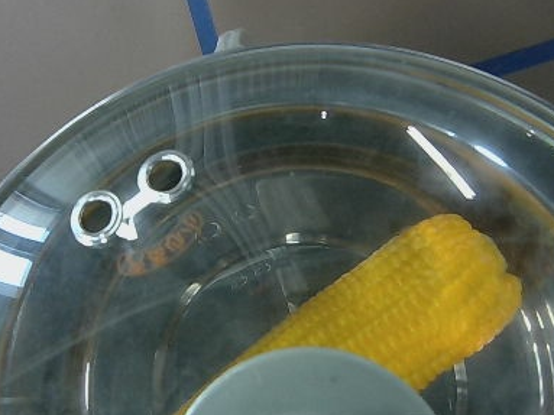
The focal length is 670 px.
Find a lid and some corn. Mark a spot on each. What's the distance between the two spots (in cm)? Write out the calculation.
Lid: at (220, 243), depth ≈ 28.0 cm
Corn: at (421, 301), depth ≈ 23.0 cm
Difference in the image plane ≈ 7.4 cm
Depth difference = 28.0 - 23.0 = 5.0 cm
Distance = √(difference in the image plane² + depth difference²) = √(7.4² + 5.0²) = 8.9 cm
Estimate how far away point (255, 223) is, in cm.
27.7
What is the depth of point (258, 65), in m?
0.21
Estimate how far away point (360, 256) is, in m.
0.28
